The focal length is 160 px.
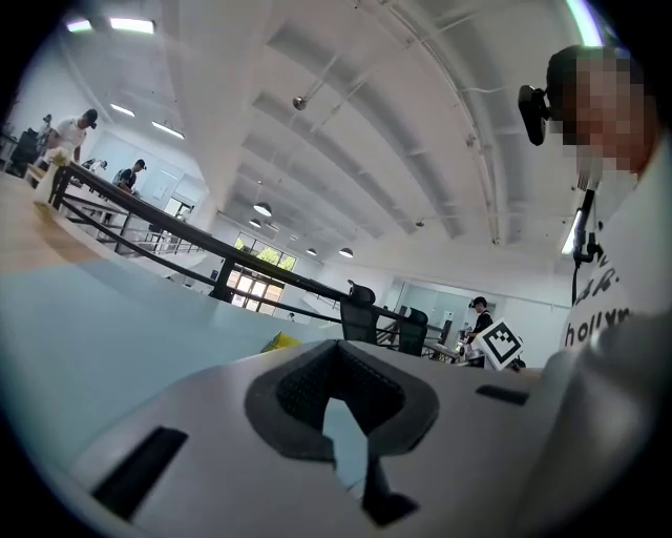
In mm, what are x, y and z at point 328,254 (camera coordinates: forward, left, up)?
(6306, 328, 465)

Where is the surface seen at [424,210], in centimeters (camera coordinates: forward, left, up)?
(361.1, -224.5, 141.9)

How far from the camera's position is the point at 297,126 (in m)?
2.447

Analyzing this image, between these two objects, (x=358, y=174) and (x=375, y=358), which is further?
(x=358, y=174)

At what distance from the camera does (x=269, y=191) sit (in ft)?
15.286

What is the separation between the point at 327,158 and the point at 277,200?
107.16 inches

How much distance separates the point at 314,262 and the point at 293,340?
577.5cm

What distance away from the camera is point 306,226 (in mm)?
6126

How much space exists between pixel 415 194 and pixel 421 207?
44.9 centimetres

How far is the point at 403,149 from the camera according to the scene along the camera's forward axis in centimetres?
232.8

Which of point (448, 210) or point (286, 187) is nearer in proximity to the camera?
point (448, 210)

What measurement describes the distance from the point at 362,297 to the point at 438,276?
4.065 metres

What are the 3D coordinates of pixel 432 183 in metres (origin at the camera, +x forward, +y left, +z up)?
(2.827, -2.017, 1.754)

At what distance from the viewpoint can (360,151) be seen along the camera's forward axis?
277.1 cm

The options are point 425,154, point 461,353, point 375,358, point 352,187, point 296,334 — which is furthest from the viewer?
point 352,187

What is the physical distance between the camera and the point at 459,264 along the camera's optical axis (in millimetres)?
3855

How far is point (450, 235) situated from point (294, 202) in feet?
15.969

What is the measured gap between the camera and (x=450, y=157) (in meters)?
2.064

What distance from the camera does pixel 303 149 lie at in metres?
3.056

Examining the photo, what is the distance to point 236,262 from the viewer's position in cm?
80.9

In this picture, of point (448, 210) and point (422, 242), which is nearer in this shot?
point (448, 210)

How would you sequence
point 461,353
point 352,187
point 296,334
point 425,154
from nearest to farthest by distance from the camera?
point 461,353 → point 296,334 → point 425,154 → point 352,187

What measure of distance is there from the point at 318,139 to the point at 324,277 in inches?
178.91
